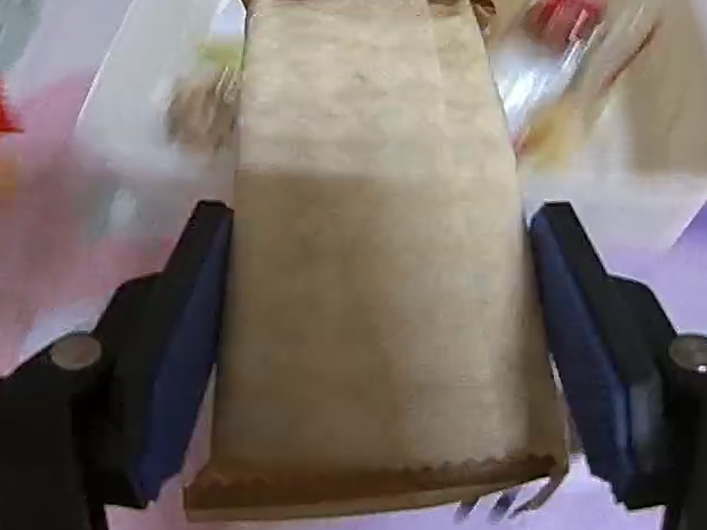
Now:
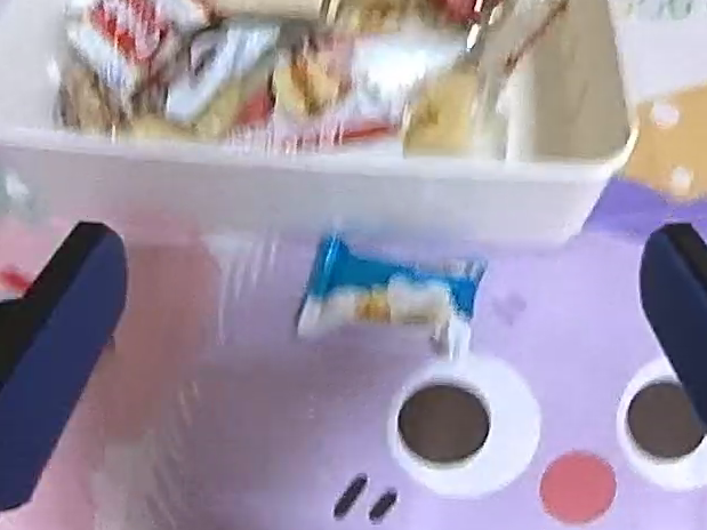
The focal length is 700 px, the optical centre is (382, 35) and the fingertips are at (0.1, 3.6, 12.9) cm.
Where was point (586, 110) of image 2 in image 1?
[680, 127]
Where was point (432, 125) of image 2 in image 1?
[541, 143]
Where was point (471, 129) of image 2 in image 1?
[573, 145]
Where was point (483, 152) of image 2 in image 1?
[585, 166]
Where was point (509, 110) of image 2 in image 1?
[609, 127]
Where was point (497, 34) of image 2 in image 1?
[594, 57]
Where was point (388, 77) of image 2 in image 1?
[499, 97]
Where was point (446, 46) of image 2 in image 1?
[549, 67]
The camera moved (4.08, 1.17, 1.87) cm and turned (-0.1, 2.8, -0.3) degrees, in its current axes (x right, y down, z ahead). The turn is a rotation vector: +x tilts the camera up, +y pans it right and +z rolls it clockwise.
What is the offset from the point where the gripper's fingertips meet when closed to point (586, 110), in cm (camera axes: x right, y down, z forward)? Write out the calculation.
In image 1: (680, 127)
Lens distortion: too large to triangulate
Depth ≈ 33.0 cm
Right of the camera ≈ 10.0 cm
Down from the camera ≈ 3.7 cm
Offset = (right, down, depth) − fingertips = (10.0, 3.7, 33.0) − (0.1, 3.6, 12.9) = (9.9, 0.1, 20.1) cm
Would closing now pinch that exact spot? no
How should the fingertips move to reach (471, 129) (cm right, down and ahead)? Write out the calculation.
In image 1: (573, 145)
Lens distortion: too large to triangulate
Depth ≈ 34.7 cm
Right of the camera = (x − centre x) × depth / focal length = (471 − 382) × 34.7 / 700 = 4.4 cm
Down from the camera = (y − centre y) × depth / focal length = (129 − 35) × 34.7 / 700 = 4.7 cm
Offset = (right, down, depth) − fingertips = (4.4, 4.7, 34.7) − (0.1, 3.6, 12.9) = (4.3, 1.1, 21.8) cm
Would closing now pinch that exact spot? no
